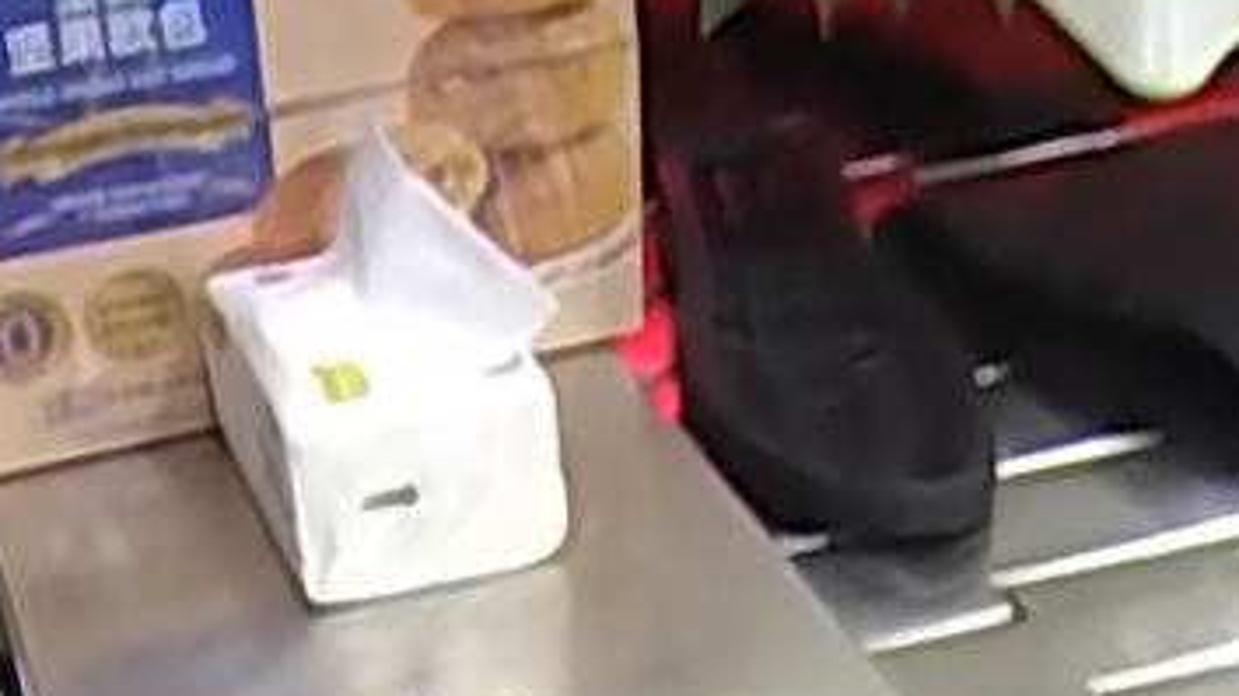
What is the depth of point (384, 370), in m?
0.758
